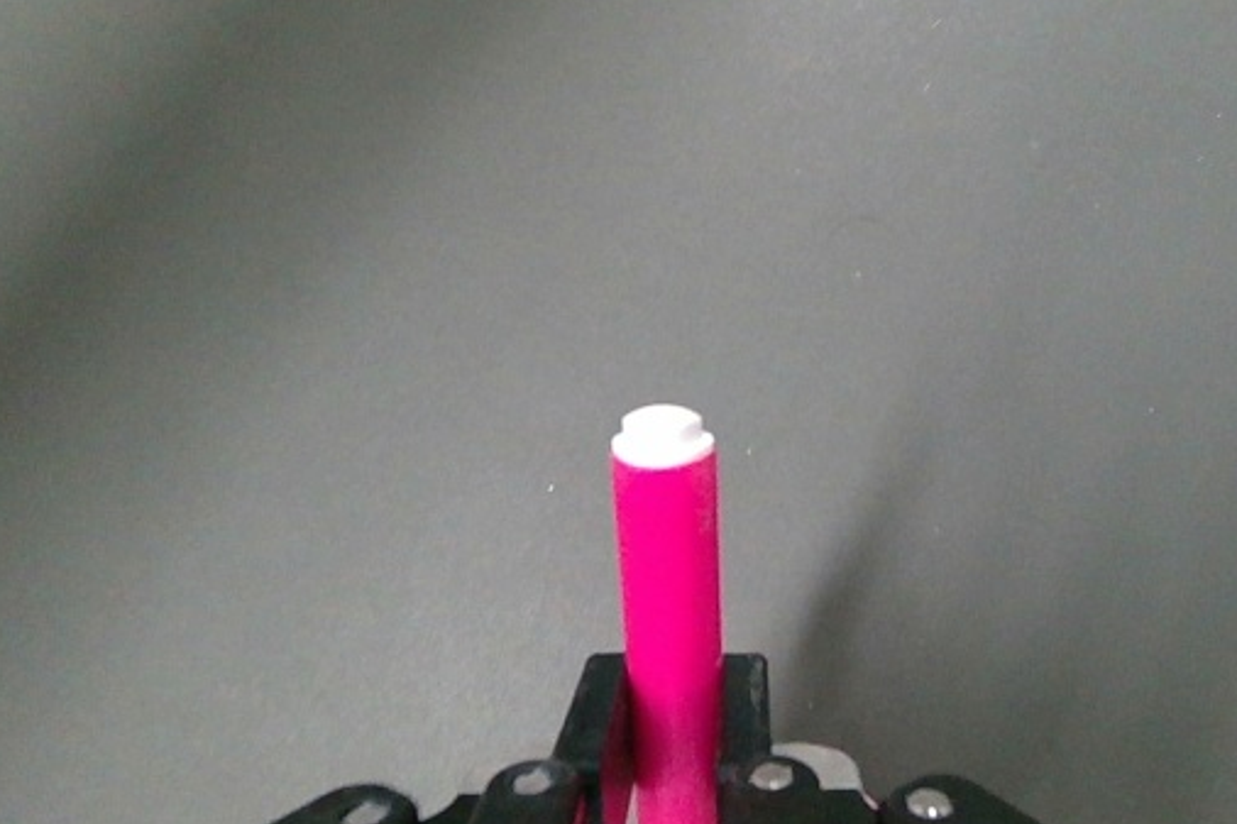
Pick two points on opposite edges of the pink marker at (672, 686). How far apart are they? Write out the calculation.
Real size: about 1.3 cm
Edge pixels: (632, 689), (718, 684)
Size in the image = sqrt((718 - 632)^2 + (689 - 684)^2) = 86 px
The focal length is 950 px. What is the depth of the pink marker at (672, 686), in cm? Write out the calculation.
Depth = focal length * real size / size in the image = 950 * 1.3 / 86 = 14.4 cm
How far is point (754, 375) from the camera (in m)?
0.320
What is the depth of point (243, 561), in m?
0.306
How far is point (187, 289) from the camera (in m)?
0.332
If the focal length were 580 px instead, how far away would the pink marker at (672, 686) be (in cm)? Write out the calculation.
Depth = focal length * real size / size in the image = 580 * 1.3 / 86 = 8.8 cm
